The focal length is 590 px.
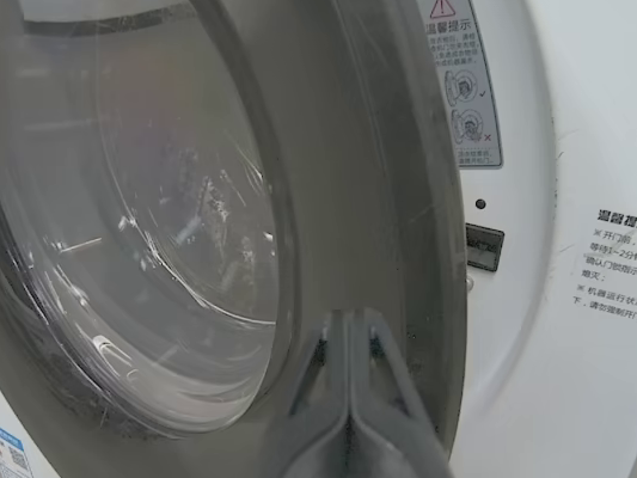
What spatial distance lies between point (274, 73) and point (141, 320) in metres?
0.31

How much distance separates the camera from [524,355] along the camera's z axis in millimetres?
297

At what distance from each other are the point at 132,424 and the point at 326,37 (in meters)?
0.35

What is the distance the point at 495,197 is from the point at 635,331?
0.299 feet

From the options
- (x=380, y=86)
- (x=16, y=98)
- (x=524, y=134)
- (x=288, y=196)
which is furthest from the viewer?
(x=16, y=98)

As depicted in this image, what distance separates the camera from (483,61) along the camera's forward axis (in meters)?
0.28

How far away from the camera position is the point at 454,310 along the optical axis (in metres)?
0.17

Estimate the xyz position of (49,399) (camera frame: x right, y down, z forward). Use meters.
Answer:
(-0.220, 0.131, 0.467)

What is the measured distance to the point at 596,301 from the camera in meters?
0.27

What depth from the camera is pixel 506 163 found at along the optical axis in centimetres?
28.8

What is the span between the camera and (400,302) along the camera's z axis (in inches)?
6.97

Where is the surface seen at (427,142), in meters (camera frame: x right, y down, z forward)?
(0.029, -0.026, 0.162)

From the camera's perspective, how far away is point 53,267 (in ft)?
1.54

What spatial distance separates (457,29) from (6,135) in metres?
0.34

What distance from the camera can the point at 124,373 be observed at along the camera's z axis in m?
0.45

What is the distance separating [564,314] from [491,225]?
0.06 metres

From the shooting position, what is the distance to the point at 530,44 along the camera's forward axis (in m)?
0.26

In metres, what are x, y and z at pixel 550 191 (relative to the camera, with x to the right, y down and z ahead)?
(0.106, -0.021, 0.270)

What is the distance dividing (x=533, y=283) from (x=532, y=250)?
0.68 inches

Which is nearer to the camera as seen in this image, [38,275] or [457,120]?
[457,120]

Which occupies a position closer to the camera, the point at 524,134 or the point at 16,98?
the point at 524,134

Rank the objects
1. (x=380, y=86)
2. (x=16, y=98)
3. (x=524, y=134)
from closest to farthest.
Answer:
(x=380, y=86)
(x=524, y=134)
(x=16, y=98)

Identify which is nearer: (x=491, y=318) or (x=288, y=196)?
(x=288, y=196)
